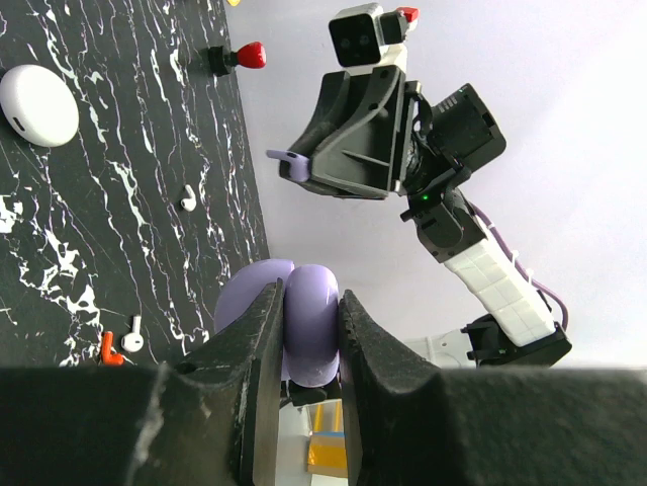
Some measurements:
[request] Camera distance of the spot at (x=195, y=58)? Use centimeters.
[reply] 52.1 cm.
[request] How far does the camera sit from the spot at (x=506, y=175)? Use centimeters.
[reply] 72.6 cm.
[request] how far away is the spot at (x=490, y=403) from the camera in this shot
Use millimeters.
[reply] 35 mm.
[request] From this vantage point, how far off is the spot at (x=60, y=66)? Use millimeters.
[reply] 283 mm.
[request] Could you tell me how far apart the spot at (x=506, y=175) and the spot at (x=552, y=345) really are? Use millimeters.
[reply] 356 mm.
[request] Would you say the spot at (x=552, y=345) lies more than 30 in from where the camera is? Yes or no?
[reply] No.
